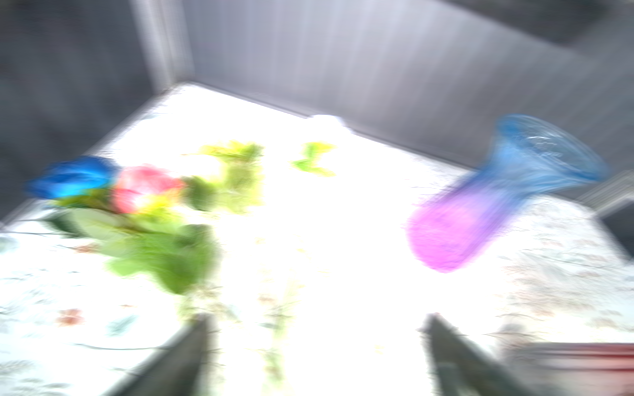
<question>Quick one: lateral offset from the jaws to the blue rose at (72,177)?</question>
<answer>Left 28.6 centimeters.</answer>
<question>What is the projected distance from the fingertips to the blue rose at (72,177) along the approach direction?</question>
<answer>18.6 centimeters.</answer>
